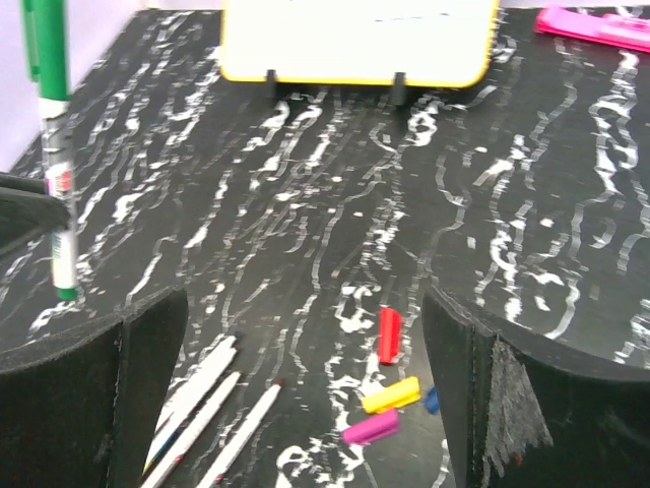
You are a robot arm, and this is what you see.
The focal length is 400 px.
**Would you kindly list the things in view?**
There are white markers, colourful caps, a white board-like item with a yellow edge, a pink object, dark gripper parts and a marbled tabletop.

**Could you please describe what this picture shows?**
A gripper's dark jaws frame a black surface with white marbled veins, where several white marker-like sticks and small colourful caps lie, while a green-capped marker is held at the left.

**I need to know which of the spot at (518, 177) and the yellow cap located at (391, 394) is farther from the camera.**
The spot at (518, 177).

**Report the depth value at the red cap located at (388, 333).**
300mm.

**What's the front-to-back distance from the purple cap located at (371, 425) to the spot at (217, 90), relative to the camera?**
239mm.

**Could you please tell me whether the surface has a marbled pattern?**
Yes, it does.

